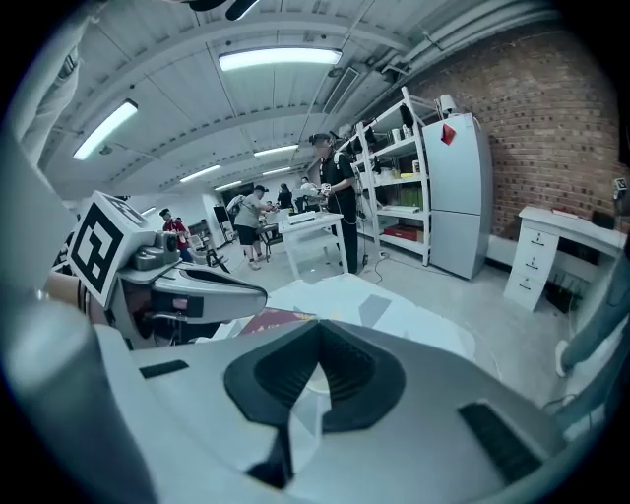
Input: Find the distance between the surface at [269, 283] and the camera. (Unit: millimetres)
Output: Approximately 2098 millimetres.
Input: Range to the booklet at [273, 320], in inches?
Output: Approximately 11.6 inches.
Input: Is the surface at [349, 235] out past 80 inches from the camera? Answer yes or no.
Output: No.
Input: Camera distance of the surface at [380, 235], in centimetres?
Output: Approximately 238.7 centimetres.
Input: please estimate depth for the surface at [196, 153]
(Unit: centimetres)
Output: Approximately 262.0 centimetres.
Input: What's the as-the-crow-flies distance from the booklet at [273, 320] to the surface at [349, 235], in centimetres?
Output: Approximately 140.8 centimetres.
